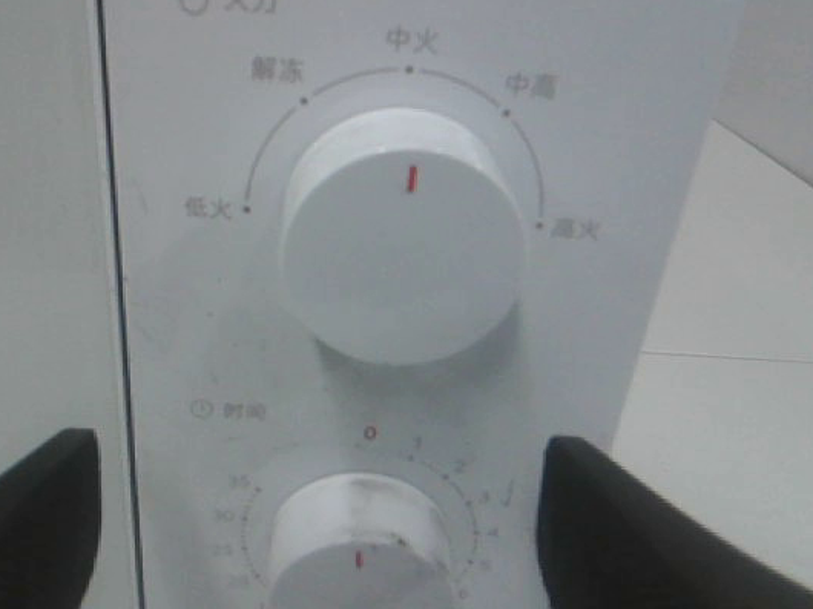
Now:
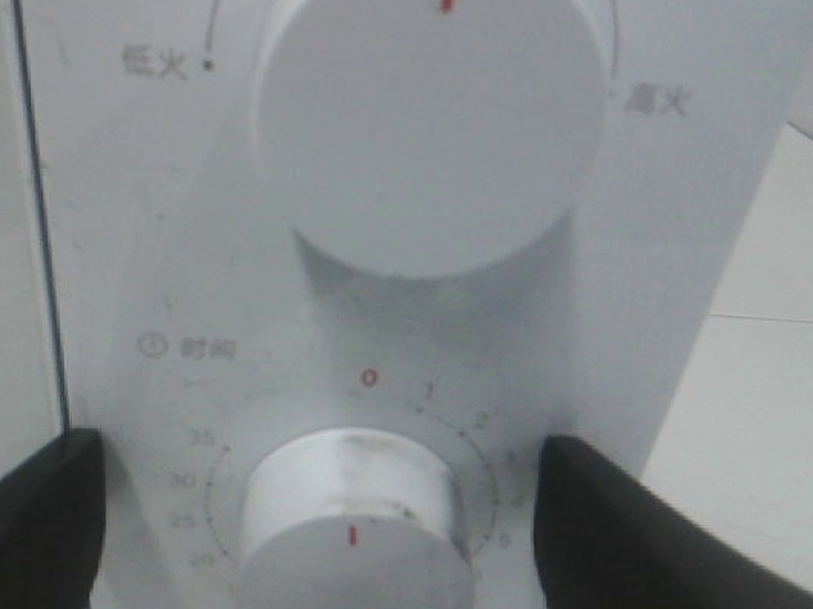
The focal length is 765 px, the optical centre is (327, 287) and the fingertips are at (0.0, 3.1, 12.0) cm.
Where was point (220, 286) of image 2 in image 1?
[254, 364]
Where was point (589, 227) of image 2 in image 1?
[533, 316]
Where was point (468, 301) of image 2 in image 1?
[445, 374]
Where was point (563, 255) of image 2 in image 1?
[516, 337]
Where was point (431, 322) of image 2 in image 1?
[417, 391]
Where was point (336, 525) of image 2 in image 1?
[345, 552]
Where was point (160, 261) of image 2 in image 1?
[208, 346]
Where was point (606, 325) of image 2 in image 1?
[554, 388]
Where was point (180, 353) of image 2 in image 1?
[222, 415]
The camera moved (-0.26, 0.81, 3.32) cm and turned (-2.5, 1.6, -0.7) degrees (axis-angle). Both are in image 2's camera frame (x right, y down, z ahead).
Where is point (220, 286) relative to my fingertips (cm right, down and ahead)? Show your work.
In image 1: (254, 364)
Lens distortion: small
Corrected for the turn = (254, 364) rotated by (2.5, -1.6, 0.7) degrees = (232, 330)
Disparity in y = 330 - 286 = 44 px
Pixels from centre = 330 - 287 = 43 px
Depth = (focal length * move down - pixels from centre * move ahead) / disparity = (765 * 0.81 - 43 * 3.32) / 44 = (619.65 - 142.76) / 44 = 476.89 / 44 = 10.8 cm
Right of the camera = (x - centre x) * depth / focal length = (220 - 327) * 10.8 / 765 = -1.5 cm
Down from the camera = (y - centre y) * depth / focal length = (286 - 287) * 10.8 / 765 = 0.0 cm
Offset = (right, down, depth) - fingertips = (-1.5, 0.0, 10.8) - (0.0, 3.1, 12.0) = (-1.5, -3.1, -1.2) cm
Is that point where the fingertips would close? no
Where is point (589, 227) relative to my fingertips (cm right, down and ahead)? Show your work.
In image 1: (533, 316)
Lens distortion: small
Corrected for the turn = (533, 316) rotated by (2.5, -1.6, 0.7) degrees = (510, 285)
Disparity in x = 510 - 589 = -79 px
Pixels from centre = 510 - 327 = 183 px
Depth = (focal length * move right - pixels from centre * move ahead) / disparity = (765 * (-0.26) - 183 * 3.32) / (-79) = (-198.9 - 607.56) / (-79) = -806.46 / (-79) = 10.2 cm
Right of the camera = (x - centre x) * depth / focal length = (589 - 327) * 10.2 / 765 = 3.5 cm
Down from the camera = (y - centre y) * depth / focal length = (227 - 287) * 10.2 / 765 = -0.8 cm
Offset = (right, down, depth) - fingertips = (3.5, -0.8, 10.2) - (0.0, 3.1, 12.0) = (3.5, -3.9, -1.8) cm
Is that point where the fingertips would close? no
